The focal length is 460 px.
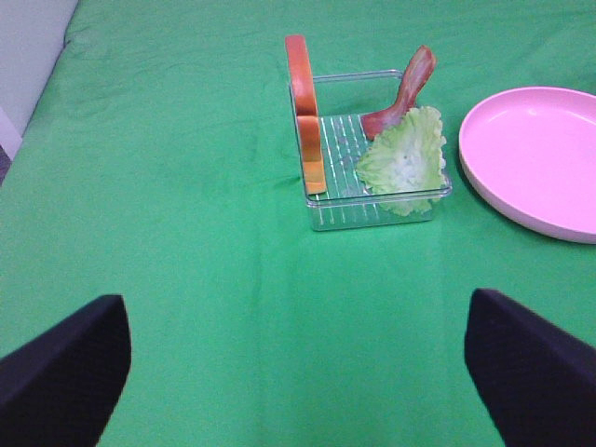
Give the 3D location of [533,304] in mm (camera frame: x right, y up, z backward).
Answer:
(198, -84, -388)

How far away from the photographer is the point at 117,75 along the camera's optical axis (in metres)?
0.616

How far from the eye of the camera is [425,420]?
33.1 cm

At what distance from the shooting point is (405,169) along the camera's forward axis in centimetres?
47.3

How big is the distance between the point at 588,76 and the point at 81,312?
669 mm

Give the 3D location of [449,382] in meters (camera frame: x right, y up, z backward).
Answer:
(0.115, -0.134, -0.348)

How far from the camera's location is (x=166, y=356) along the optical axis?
36.5 centimetres

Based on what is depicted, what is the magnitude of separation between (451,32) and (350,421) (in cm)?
55.8

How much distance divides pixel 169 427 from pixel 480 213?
0.332m

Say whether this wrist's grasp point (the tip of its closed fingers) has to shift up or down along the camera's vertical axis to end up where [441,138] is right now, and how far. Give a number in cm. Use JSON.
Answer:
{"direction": "up", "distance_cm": 9.1}

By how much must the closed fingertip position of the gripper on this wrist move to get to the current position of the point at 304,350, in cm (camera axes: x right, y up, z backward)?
(0.6, -8.5, -24.5)

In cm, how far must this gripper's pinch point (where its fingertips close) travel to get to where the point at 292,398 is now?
24.8

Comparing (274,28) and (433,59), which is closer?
(433,59)

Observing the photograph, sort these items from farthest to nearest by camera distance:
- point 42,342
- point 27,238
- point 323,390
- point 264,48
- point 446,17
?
point 446,17 → point 264,48 → point 27,238 → point 323,390 → point 42,342

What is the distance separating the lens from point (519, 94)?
0.521 m

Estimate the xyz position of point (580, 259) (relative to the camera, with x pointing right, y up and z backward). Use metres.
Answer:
(0.254, -0.050, -0.415)

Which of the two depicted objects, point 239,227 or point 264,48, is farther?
point 264,48

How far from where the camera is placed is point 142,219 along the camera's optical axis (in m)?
0.456

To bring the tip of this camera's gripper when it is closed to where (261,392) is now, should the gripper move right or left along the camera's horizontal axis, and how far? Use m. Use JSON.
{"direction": "left", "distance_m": 0.026}

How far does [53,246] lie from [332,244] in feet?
0.864

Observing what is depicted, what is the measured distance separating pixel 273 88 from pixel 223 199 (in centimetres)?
19.4

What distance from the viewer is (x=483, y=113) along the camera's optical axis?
513mm

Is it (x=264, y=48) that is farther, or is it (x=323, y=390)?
(x=264, y=48)

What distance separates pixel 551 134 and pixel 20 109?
0.607m

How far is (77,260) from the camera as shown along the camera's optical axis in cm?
42.6

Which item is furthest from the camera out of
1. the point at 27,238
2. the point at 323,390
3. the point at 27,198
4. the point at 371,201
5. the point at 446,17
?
the point at 446,17

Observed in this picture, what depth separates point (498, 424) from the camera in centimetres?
10.6
